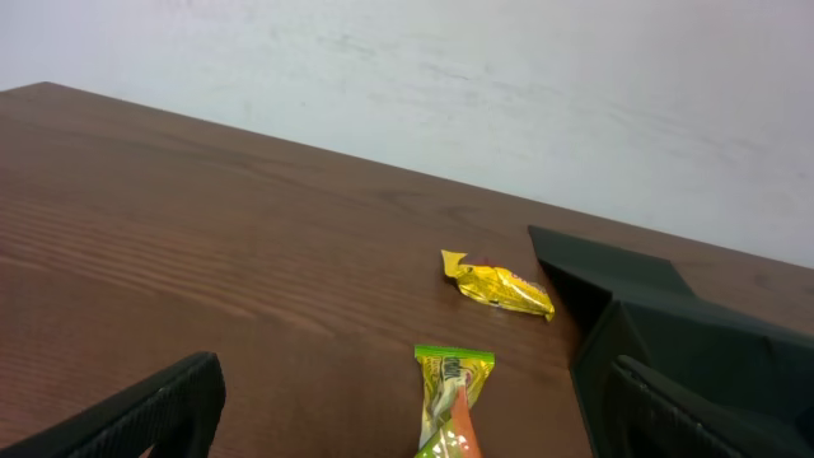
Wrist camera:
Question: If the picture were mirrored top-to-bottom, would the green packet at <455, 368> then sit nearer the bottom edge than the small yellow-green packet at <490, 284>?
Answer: No

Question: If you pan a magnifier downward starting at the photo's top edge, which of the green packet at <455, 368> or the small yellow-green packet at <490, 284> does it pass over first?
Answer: The small yellow-green packet

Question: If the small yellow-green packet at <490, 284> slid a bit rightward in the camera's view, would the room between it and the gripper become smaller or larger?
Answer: Larger

